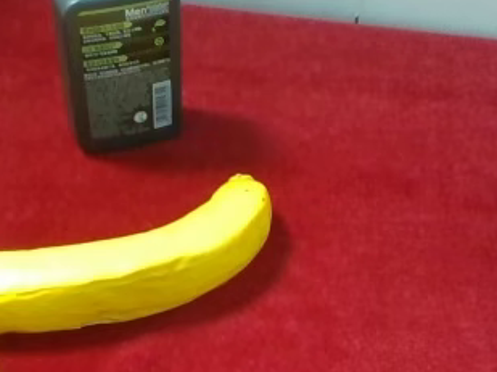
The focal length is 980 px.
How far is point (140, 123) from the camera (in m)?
0.557
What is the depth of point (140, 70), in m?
0.530
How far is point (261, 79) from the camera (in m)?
0.615
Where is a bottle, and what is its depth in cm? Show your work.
Pixel: (116, 2)
Edge pixels: (58, 32), (179, 14)
Apparent size = sqrt((179 - 58)**2 + (32 - 14)**2) = 122 px
Physical size ~ 6.4 cm
Depth = focal length * physical size / apparent size = 980 * 6.4 / 122 = 51.4 cm
